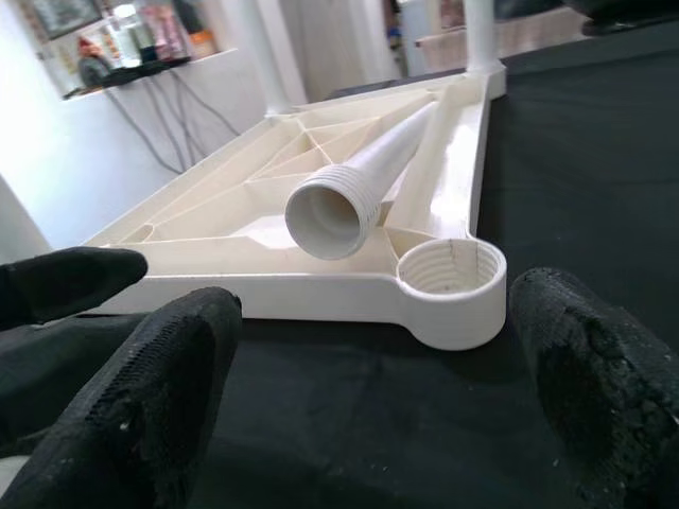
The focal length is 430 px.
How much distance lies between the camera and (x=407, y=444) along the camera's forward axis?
6.70 inches

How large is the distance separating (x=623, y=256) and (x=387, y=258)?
130 mm

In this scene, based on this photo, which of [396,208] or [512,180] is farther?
[512,180]

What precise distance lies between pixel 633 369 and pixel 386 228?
0.163 m

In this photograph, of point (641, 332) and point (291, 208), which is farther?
point (291, 208)

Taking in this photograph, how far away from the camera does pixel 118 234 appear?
1.199 ft

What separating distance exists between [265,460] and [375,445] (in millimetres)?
48

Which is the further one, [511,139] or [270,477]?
[511,139]

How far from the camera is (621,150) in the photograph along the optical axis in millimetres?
347

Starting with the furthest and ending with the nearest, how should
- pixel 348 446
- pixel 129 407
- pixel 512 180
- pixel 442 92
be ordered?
pixel 442 92 > pixel 512 180 > pixel 348 446 > pixel 129 407

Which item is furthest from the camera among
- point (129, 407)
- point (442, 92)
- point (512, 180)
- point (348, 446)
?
point (442, 92)

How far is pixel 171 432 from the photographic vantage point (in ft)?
0.221

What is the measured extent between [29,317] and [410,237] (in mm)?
184

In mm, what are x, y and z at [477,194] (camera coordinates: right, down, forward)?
(104, -42, 326)

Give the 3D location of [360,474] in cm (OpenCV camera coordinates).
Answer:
(0.8, 8.7, 16.6)

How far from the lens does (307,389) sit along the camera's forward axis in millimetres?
210

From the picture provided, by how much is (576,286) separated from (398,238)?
0.457 ft

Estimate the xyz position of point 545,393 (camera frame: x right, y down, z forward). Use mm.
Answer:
(39, 27, 81)

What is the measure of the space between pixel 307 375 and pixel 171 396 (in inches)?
6.10

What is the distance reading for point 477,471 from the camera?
154 millimetres

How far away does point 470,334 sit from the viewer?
197 mm

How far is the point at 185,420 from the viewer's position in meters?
0.071

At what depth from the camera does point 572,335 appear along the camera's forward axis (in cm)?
7.5
